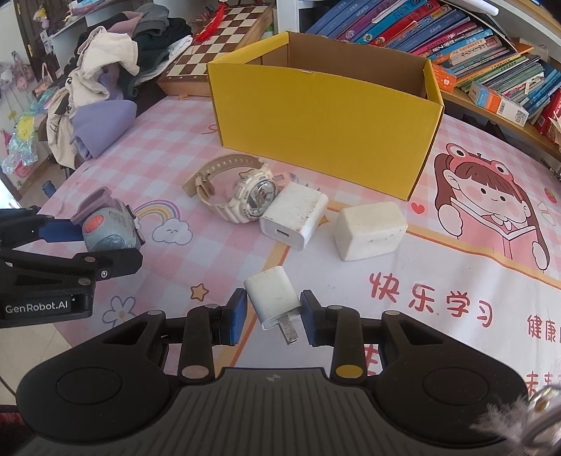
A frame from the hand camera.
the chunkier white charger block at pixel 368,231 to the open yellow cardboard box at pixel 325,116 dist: 117 millimeters.
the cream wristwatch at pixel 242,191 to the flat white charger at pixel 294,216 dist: 48 millimeters.
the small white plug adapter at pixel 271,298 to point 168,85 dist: 488 millimeters.
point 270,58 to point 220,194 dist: 234 millimeters.
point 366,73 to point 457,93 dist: 247 millimeters.
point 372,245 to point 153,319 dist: 174 millimeters.
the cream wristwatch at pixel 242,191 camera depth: 216 millimeters.
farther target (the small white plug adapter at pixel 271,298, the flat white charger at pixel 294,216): The flat white charger.
